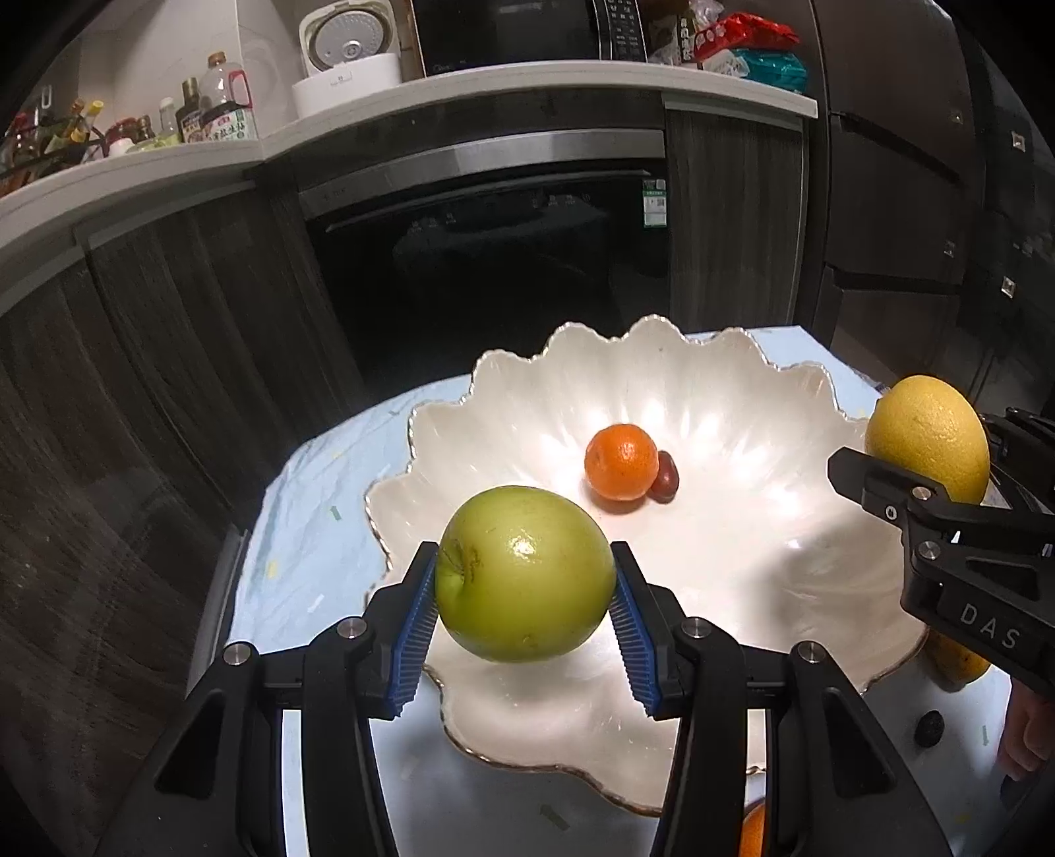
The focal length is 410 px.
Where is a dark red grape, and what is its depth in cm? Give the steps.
Position in the image: (666, 476)
Endpoints: (659, 503), (671, 458)
Apparent span = √((671 − 659)² + (503 − 458)²) = 47 px
Actual span ≈ 2.8 cm
Depth = focal length × actual span ÷ apparent span = 410 × 2.8 ÷ 47 = 24.4 cm
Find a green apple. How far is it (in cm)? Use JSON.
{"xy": [526, 572], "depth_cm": 8.5}
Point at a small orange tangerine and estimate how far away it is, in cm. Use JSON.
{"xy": [622, 462], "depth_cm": 21.6}
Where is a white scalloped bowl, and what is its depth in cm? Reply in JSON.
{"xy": [726, 396], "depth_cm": 25.8}
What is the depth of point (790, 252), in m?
0.63
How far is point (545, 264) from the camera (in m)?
0.62
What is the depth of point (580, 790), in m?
0.13
